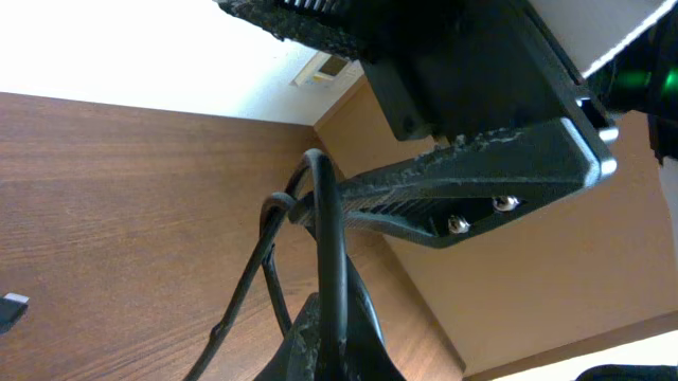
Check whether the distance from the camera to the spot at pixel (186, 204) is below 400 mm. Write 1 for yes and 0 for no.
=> 0
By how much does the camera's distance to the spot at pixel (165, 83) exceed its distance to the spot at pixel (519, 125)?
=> Just about 499 mm.
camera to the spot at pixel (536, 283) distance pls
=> Roughly 804 mm.
